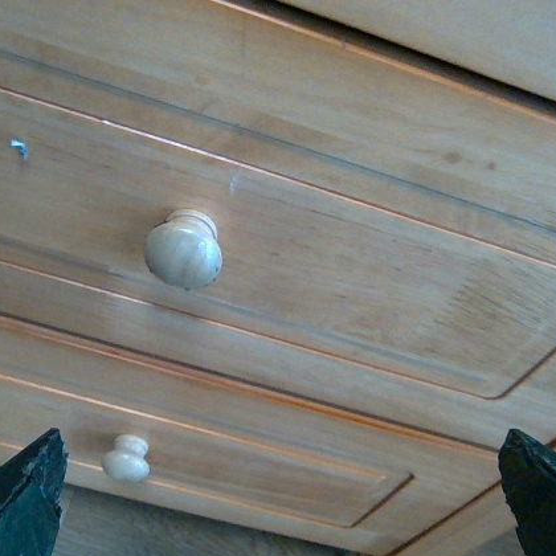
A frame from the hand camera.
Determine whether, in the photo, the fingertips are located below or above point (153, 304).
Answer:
Below.
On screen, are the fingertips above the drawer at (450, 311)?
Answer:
No.
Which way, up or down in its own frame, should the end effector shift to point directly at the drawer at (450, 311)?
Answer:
Down.
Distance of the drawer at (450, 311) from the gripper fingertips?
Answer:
0.120 m.
